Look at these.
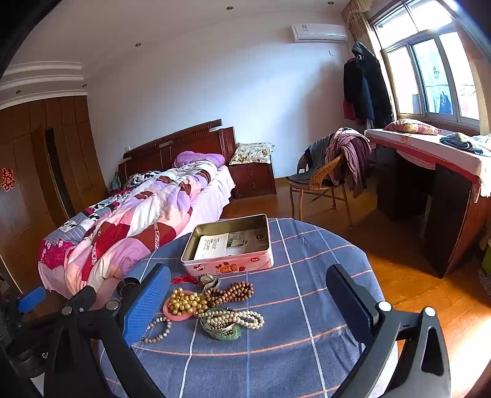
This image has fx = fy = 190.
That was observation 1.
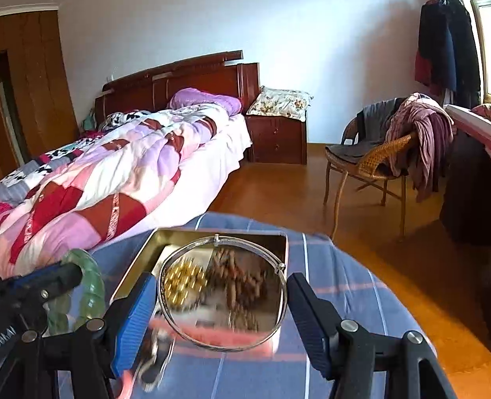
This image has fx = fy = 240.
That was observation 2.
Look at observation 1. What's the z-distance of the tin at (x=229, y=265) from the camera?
Around 38 centimeters.

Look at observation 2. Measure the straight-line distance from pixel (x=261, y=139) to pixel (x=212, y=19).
Around 137 centimeters.

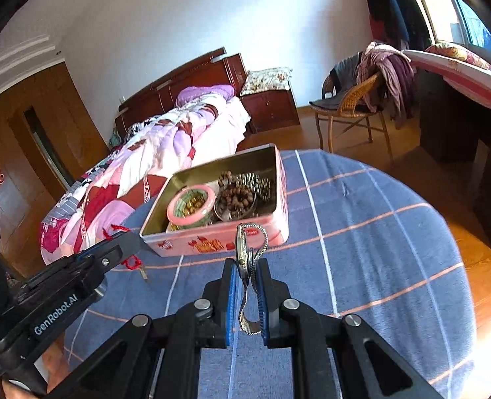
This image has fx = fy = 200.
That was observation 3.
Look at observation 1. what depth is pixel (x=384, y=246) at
Around 108 centimeters.

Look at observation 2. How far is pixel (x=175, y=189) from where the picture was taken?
Around 101 centimeters.

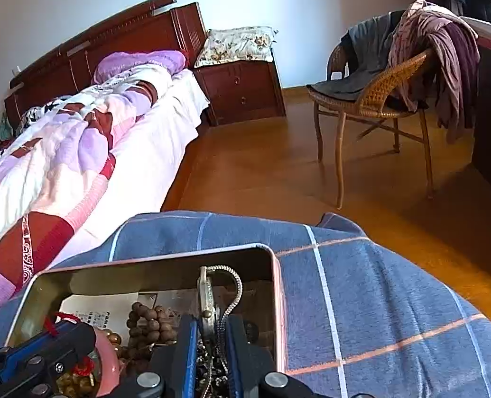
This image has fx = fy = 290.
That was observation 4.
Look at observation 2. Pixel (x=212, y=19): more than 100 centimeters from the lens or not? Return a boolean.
True

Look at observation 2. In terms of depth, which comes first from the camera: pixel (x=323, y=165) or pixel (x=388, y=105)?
Pixel (x=388, y=105).

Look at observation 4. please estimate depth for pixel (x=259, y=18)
Around 185 centimeters.

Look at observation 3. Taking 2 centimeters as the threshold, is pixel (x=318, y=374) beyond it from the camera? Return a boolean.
True

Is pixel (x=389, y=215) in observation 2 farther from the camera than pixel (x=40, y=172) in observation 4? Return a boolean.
True

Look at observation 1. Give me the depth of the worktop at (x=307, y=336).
Around 22 centimeters.

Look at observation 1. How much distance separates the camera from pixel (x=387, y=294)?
Around 75 centimeters.

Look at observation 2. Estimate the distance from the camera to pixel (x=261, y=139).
Around 209 centimeters.

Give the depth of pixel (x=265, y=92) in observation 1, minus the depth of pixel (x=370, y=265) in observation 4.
196 centimeters.

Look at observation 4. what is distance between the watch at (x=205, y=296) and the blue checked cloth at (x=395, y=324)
Around 12 centimeters.

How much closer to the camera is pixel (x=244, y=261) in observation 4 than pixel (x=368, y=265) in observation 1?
12 centimeters.

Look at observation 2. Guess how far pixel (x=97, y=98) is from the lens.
Around 243 centimeters.

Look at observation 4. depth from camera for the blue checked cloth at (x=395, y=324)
Around 15 centimeters.

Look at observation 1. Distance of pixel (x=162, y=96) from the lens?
Around 226 centimeters.

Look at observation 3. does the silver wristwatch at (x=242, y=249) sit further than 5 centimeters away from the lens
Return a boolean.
True

